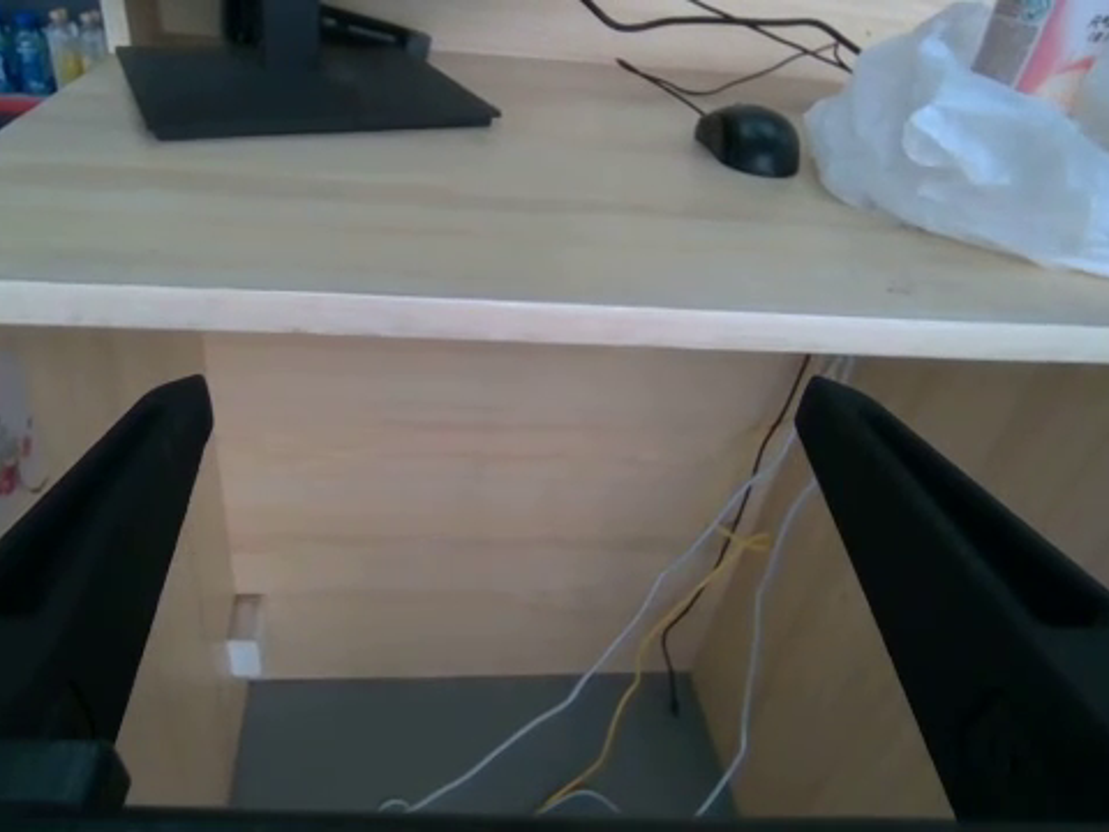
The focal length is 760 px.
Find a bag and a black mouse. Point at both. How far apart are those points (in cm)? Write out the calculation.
Bag: at (946, 151), depth ≈ 36.2 cm
Black mouse: at (749, 137), depth ≈ 48.5 cm
Gap across the image ≈ 7.2 cm
Depth gap = 48.5 - 36.2 = 12.3 cm
Distance = √(gap across the image² + depth gap²) = √(7.2² + 12.3²) = 14.3 cm
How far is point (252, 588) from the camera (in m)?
1.10
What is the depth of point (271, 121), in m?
0.46
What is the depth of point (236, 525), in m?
1.01
